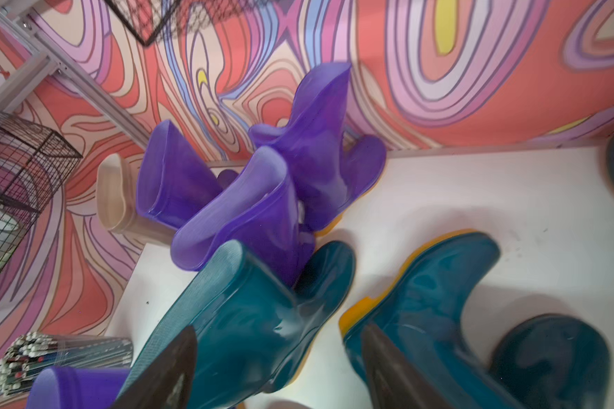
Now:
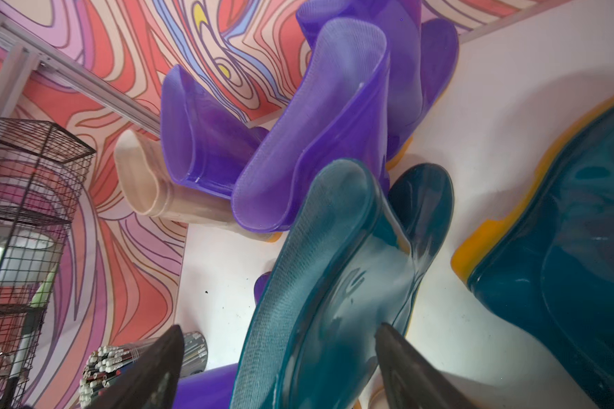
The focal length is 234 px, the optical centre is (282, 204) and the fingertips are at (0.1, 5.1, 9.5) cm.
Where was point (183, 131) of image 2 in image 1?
[157, 175]
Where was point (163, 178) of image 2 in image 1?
[131, 204]
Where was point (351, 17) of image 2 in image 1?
[274, 150]
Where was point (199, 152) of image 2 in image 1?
[164, 195]
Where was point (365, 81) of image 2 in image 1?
[269, 193]
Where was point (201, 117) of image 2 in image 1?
[174, 167]
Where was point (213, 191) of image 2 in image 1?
[168, 224]
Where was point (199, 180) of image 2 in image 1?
[159, 214]
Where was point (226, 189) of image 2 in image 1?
[178, 225]
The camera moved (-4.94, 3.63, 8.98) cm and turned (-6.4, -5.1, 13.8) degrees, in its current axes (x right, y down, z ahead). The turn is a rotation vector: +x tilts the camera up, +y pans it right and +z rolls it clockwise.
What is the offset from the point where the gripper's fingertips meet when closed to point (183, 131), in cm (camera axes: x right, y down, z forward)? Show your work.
In image 1: (157, 175)
Lens distortion: small
Without the rotation = (157, 175) rotated by (6.4, 5.1, -13.8) degrees = (175, 178)
Disparity in y = 178 − 131 = 47 px
Pixels from centre = 178 − 204 = -26 px
Depth = (focal length × move down − pixels from centre × move ahead) ÷ disparity = (234 × 3.63 − (-26) × 8.98) ÷ 47 = (849.42 − (-233.48)) ÷ 47 = 1082.9 ÷ 47 = 23.0 cm
Right of the camera ≈ -9.7 cm
Down from the camera ≈ -6.7 cm
From the fingertips = (right, down, depth) − fingertips = (-9.7, -6.7, 23.0) − (0.1, 5.1, 9.5) = (-9.8, -11.8, 13.5) cm
Would the fingertips close on that exact spot? no
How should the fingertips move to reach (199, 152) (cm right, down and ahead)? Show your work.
In image 1: (164, 195)
Lens distortion: small, but non-square pixels can throw off triangulation
Estimated depth ≈ 22.9 cm
Right of the camera ≈ -8.0 cm
Down from the camera ≈ -4.7 cm
From the fingertips = (right, down, depth) − fingertips = (-8.0, -4.7, 22.9) − (0.1, 5.1, 9.5) = (-8.1, -9.8, 13.4) cm
Would the fingertips close on that exact spot? no
